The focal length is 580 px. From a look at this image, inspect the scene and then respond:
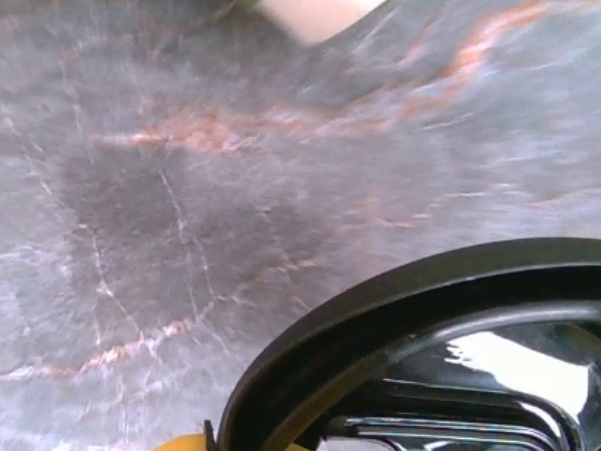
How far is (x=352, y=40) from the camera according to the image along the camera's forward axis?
0.501 feet

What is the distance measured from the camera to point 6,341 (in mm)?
132

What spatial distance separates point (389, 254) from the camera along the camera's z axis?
16.0 centimetres

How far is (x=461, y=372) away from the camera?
91mm

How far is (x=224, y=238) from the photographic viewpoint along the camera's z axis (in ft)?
0.480

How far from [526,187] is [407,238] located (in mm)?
38

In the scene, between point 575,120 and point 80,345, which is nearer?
point 80,345

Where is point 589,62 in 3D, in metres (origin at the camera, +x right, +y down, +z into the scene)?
(0.080, -0.045, 0.174)

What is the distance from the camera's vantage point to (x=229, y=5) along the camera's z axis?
14.3 centimetres

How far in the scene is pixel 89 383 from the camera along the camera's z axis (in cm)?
13.8

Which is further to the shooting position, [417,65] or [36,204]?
[417,65]

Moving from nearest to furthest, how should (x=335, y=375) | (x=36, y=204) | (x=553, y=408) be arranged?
(x=335, y=375) < (x=553, y=408) < (x=36, y=204)

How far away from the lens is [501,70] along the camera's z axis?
0.543 ft

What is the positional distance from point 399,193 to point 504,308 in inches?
3.69

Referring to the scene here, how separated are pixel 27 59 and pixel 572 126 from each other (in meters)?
0.146

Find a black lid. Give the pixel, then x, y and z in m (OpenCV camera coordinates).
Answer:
[476,422], at (0.028, 0.031, 0.093)

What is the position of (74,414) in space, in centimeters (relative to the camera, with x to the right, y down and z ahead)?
(-5.7, 4.8, 13.8)
